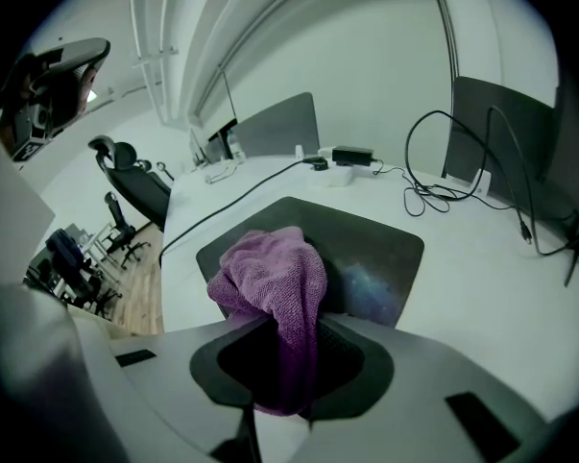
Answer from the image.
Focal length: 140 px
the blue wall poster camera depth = not in the image
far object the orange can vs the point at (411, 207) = can't see any orange can
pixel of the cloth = (273, 276)
